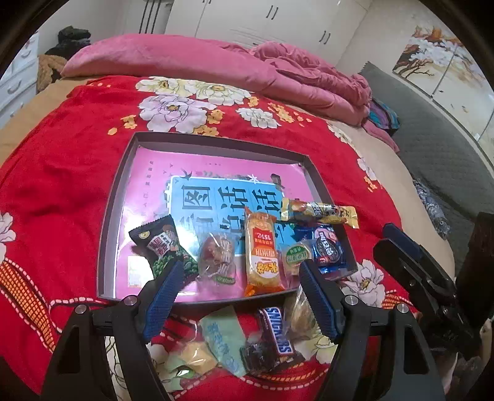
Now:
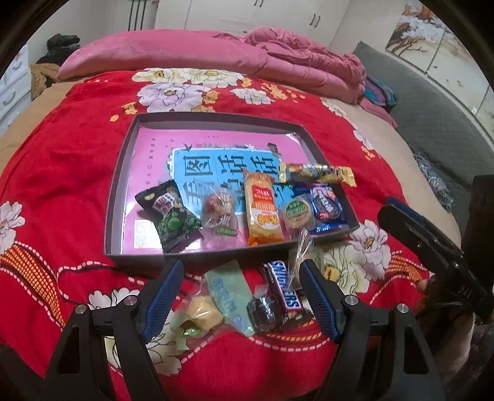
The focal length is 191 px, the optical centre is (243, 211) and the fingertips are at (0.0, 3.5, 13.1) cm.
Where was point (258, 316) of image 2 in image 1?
[251, 361]
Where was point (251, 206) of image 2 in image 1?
[251, 252]
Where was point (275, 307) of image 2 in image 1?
[267, 352]
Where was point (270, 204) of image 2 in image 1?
[271, 249]
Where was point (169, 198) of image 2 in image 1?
[164, 239]
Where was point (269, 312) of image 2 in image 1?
[262, 358]
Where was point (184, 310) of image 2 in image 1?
[179, 353]
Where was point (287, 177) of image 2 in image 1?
[290, 216]
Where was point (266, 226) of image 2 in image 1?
[265, 275]
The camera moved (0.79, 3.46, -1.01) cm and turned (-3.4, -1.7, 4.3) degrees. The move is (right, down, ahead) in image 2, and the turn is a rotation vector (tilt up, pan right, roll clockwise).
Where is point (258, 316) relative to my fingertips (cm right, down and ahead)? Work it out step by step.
Match in image 1: (251, 361)
Lens distortion: too large to triangulate
Depth: about 15.7 cm
Right of the camera: about 1.4 cm
Down from the camera: about 9.6 cm
From the fingertips = (right, down, depth) - fingertips = (1.4, 9.6, 15.7) - (0.0, 3.5, 13.1) = (1.4, 6.1, 2.6) cm
Between the fingers? no
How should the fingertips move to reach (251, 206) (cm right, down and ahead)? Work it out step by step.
Match in image 1: (251, 252)
Lens distortion: small
Corrected for the turn = (251, 252) rotated by (3.4, 1.7, -4.3) degrees = (259, 239)
Parallax in y = 239 - 206 = 33 px
Pixels from centre = 239 - 211 = 28 px
Depth = (focal length * move down - pixels from centre * move ahead) / parallax = (191 * 3.46 - 28 * (-1.01)) / 33 = (660.86 - (-28.28)) / 33 = 689.14 / 33 = 20.9 cm
Right of the camera = (x - centre x) * depth / focal length = (251 - 243) * 20.9 / 191 = 0.9 cm
Down from the camera = (y - centre y) * depth / focal length = (206 - 211) * 20.9 / 191 = -0.5 cm
From the fingertips = (right, down, depth) - fingertips = (0.9, -0.5, 20.9) - (0.0, 3.5, 13.1) = (0.9, -4.0, 7.8) cm
Between the fingers? no
